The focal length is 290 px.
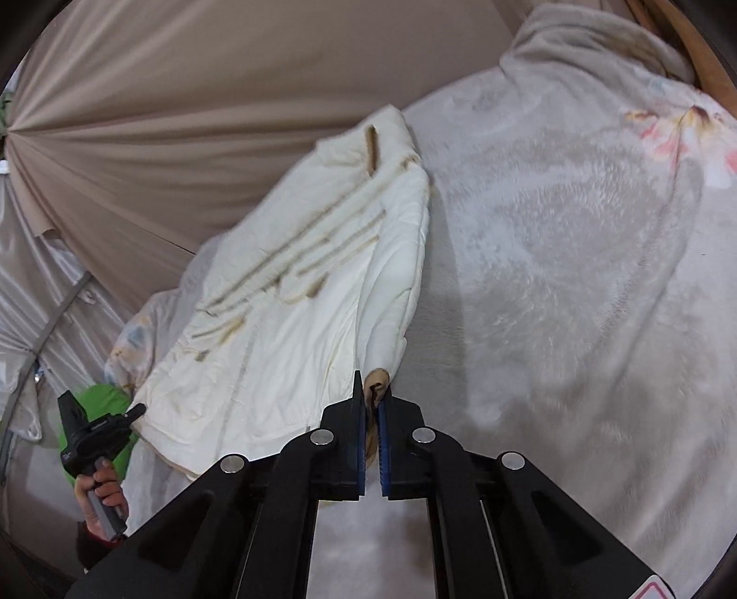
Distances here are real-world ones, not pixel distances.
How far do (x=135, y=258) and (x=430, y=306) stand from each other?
0.967m

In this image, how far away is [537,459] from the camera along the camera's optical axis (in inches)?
4.28

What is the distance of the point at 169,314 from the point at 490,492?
990 mm

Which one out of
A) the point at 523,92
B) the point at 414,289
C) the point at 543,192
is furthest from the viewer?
the point at 523,92

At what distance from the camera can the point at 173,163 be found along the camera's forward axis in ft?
1.632

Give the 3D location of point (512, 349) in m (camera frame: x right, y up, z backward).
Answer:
(0.088, -0.030, -0.158)

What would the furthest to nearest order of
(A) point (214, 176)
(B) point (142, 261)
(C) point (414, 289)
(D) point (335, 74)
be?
(B) point (142, 261) → (A) point (214, 176) → (D) point (335, 74) → (C) point (414, 289)

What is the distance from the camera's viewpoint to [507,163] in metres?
0.263

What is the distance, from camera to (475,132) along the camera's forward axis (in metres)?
0.321

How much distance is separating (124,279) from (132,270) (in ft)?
0.221

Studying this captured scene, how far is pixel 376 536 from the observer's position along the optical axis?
0.128 meters

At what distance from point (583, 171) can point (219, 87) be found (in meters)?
0.588

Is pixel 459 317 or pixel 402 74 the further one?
pixel 402 74

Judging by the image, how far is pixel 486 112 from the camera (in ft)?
1.066

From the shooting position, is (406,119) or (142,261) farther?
(142,261)

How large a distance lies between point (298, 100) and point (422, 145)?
0.266 metres

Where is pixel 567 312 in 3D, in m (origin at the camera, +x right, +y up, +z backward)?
(0.123, -0.007, -0.146)

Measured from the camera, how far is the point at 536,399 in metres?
0.129

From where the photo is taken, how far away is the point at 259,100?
1.381 ft

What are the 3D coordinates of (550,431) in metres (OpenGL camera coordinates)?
(0.093, -0.067, -0.114)

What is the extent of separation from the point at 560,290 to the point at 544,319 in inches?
0.96

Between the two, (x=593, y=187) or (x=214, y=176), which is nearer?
(x=593, y=187)

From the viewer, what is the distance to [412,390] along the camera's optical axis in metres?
0.185
